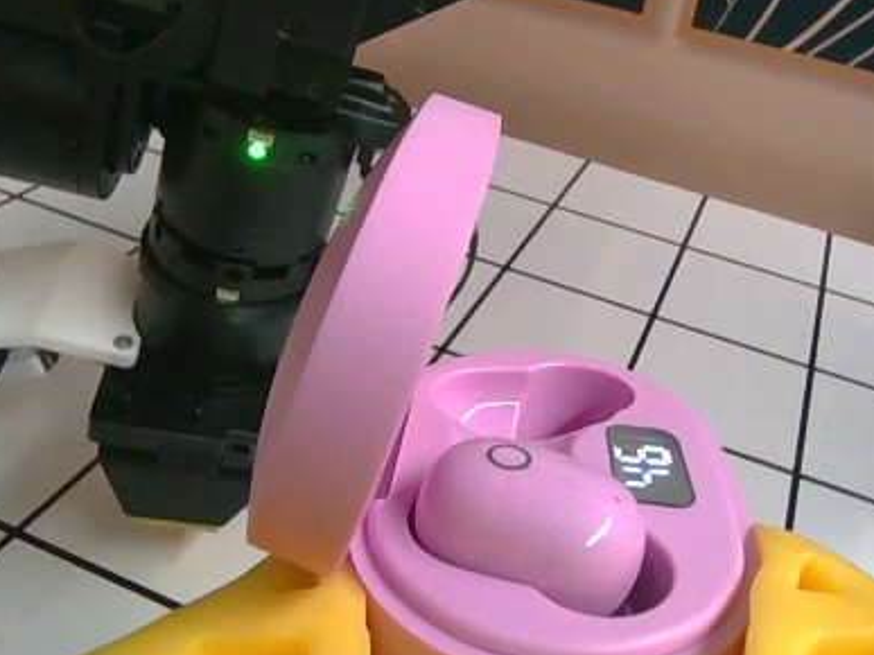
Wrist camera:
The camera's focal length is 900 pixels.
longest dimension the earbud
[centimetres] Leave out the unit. 2.2
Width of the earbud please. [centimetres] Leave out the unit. 1.3
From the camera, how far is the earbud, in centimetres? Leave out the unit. 8.1
